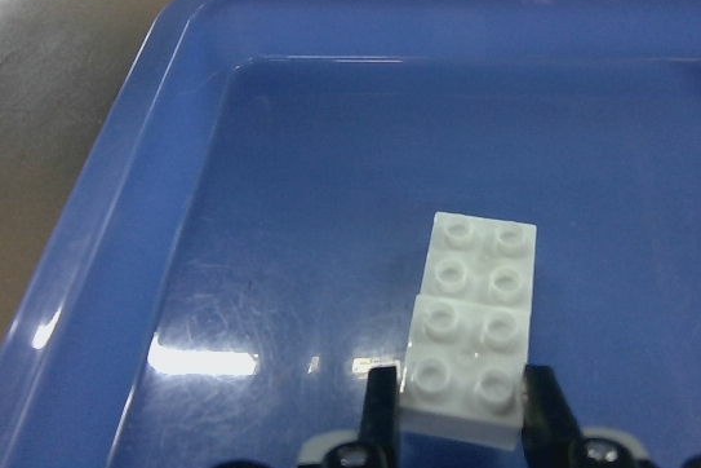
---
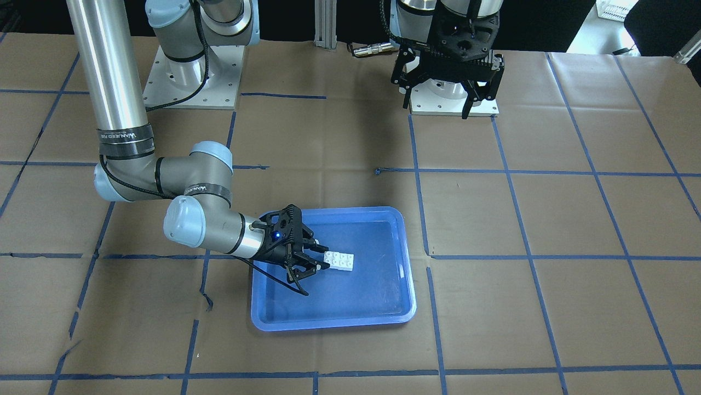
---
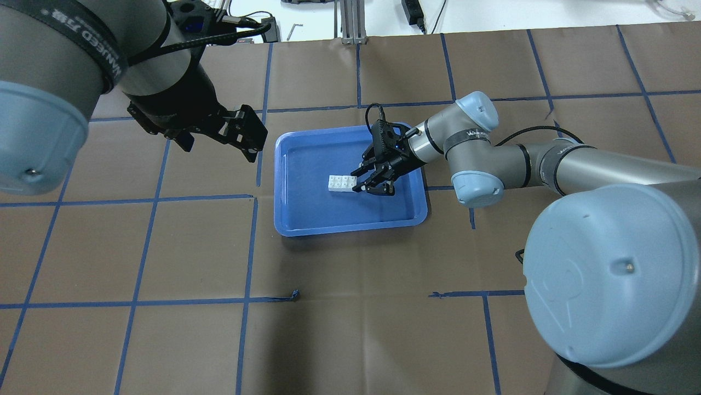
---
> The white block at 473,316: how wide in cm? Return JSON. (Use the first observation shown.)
{"value_cm": 3.2}
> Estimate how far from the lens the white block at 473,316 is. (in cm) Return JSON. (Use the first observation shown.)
{"value_cm": 16.5}
